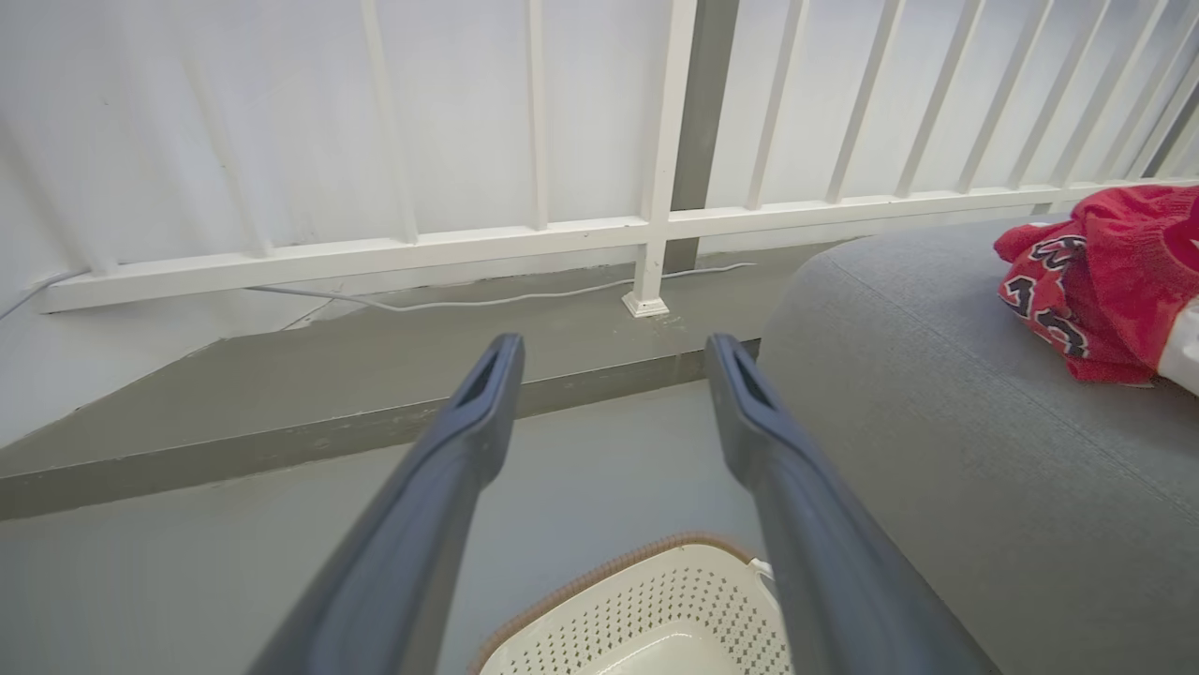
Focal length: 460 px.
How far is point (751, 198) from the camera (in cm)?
84.9
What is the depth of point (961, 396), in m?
0.408
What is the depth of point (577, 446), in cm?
70.2
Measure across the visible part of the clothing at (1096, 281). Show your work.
True size ≈ 15.1 cm
Opposite edges: (1096, 193), (1096, 381)
Size in the image = 381 − 193 = 188 px
